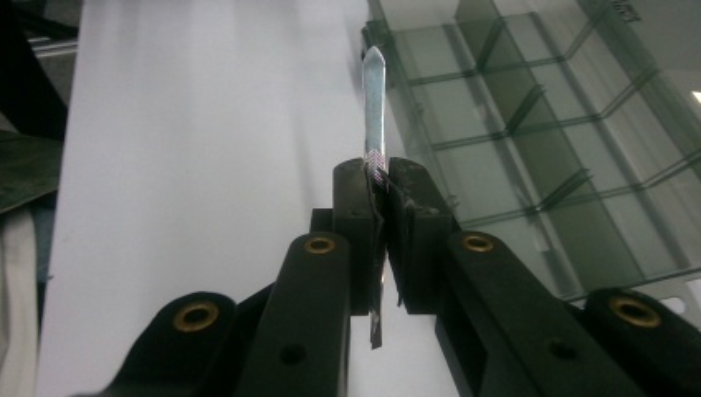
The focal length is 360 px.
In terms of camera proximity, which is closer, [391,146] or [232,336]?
[232,336]

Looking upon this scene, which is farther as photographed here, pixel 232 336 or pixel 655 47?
pixel 655 47

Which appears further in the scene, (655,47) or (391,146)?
(655,47)

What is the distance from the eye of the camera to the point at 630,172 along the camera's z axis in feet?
0.664

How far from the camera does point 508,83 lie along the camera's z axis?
0.202 m

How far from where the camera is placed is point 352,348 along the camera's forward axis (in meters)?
0.163

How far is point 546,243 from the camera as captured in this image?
184mm

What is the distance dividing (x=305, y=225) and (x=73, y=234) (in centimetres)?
11.7

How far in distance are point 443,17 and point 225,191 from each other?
0.628 feet

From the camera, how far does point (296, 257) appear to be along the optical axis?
0.071m

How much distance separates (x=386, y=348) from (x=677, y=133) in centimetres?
18.0

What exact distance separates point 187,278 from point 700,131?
25.5cm

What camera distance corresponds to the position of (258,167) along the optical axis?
0.200 metres

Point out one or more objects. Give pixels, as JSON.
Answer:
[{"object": "thin metal tool like tweezers", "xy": [374, 106]}]

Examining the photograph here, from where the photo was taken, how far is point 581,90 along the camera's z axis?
0.742 ft

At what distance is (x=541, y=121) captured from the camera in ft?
0.588

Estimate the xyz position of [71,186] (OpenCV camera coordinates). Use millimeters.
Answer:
(-150, -6, 192)

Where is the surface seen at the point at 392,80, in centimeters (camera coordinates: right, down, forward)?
(2.3, -6.4, 19.5)
